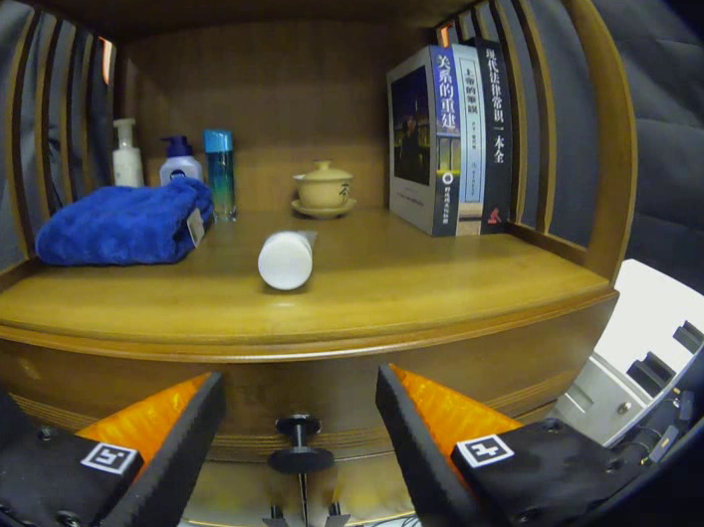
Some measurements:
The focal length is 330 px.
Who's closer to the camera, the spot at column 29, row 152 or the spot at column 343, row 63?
Of the spot at column 29, row 152 and the spot at column 343, row 63, the camera is closer to the spot at column 29, row 152.
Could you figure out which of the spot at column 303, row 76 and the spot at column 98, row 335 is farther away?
Of the spot at column 303, row 76 and the spot at column 98, row 335, the one with the larger depth is the spot at column 303, row 76.
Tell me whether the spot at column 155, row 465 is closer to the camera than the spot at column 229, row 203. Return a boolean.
true
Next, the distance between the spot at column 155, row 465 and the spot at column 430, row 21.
The Euclidean distance from the spot at column 155, row 465 to the spot at column 430, row 21 measures 69.2 cm.
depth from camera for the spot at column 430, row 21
The scene depth at the spot at column 430, row 21 is 41.3 cm.
